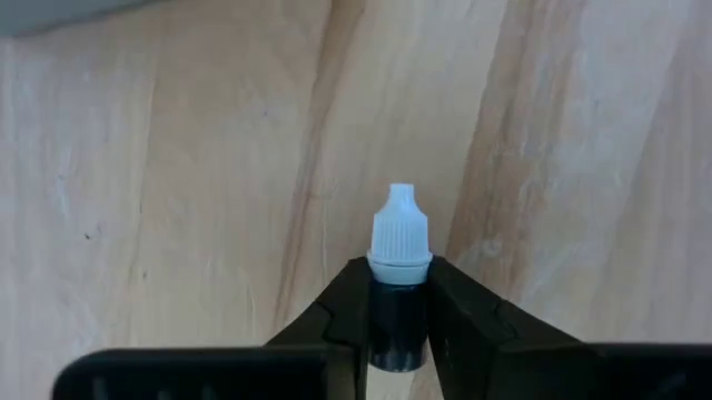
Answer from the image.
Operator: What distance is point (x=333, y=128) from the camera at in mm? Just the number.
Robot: 96
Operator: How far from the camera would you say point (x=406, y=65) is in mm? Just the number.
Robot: 92
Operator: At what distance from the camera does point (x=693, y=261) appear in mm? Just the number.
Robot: 96
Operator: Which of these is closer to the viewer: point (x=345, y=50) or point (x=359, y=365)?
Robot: point (x=359, y=365)
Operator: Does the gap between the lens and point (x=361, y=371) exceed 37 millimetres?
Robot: Yes
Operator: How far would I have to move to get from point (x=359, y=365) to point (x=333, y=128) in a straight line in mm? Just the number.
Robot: 59
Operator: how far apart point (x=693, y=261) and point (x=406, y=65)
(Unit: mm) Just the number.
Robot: 93
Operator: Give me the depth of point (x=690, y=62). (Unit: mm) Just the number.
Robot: 87
